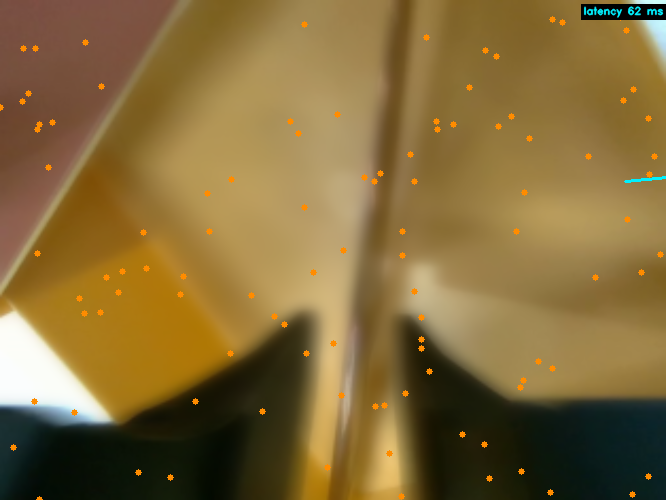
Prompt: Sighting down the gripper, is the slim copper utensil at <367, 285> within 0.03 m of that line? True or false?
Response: True

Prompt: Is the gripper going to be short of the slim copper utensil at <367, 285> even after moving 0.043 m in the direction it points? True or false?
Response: False

